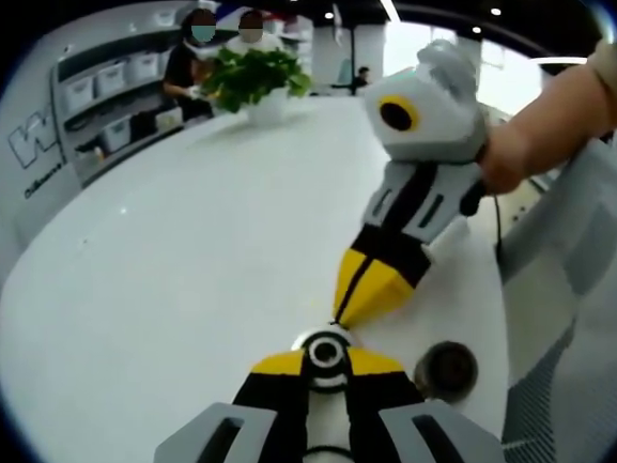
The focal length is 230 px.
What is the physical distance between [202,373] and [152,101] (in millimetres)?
2736

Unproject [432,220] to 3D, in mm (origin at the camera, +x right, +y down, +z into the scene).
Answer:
(70, -7, 116)

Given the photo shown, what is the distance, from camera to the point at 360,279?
0.446ft

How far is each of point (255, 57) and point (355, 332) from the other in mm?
738

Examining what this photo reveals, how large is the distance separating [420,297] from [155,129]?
234.2cm

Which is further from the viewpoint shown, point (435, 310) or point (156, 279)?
point (156, 279)

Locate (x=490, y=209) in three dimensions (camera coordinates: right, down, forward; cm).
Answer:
(26.2, -3.8, 25.3)

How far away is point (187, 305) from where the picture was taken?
0.550 ft

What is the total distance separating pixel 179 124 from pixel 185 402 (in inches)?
92.01

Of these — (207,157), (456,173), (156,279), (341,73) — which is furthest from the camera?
(341,73)

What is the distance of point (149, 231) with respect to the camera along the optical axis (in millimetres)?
262

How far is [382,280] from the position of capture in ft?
0.406

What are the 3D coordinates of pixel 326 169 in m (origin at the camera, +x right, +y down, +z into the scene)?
(0.028, -0.100, 0.356)

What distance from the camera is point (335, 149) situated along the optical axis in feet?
1.431

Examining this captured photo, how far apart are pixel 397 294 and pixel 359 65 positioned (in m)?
4.985

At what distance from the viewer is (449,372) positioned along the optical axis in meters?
0.094

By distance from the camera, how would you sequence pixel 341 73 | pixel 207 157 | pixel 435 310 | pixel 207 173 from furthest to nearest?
pixel 341 73 > pixel 207 157 > pixel 207 173 > pixel 435 310

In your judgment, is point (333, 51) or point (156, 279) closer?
point (156, 279)

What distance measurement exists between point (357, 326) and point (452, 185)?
11.1cm

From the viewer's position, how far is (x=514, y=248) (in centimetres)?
17.3

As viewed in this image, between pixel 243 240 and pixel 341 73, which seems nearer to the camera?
pixel 243 240

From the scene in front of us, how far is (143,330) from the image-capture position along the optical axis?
0.145 m

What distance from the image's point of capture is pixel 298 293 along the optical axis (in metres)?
0.173
